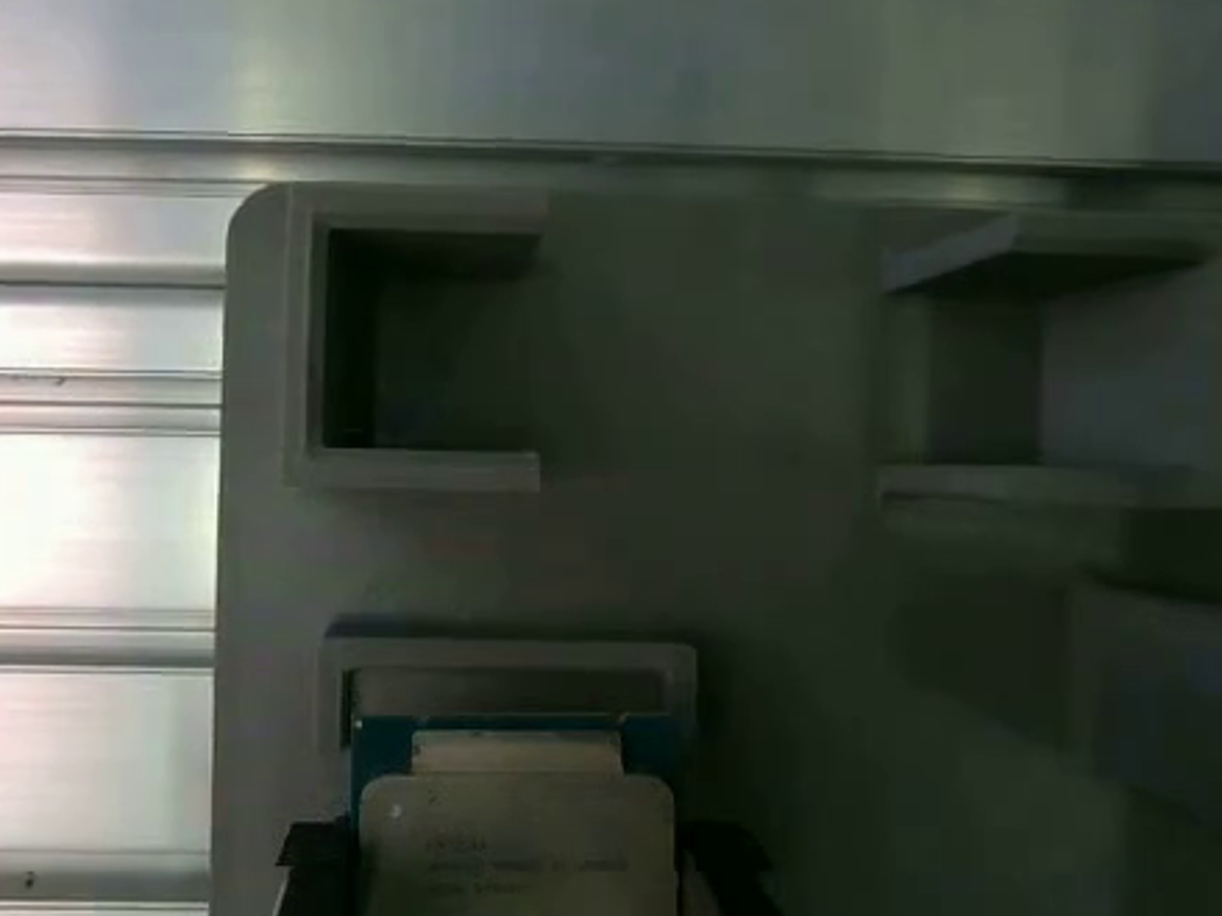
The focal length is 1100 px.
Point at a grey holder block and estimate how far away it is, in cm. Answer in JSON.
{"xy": [1067, 354], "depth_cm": 17.3}
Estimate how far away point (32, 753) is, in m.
0.18
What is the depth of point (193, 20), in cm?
18.3
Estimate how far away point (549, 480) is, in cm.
17.9
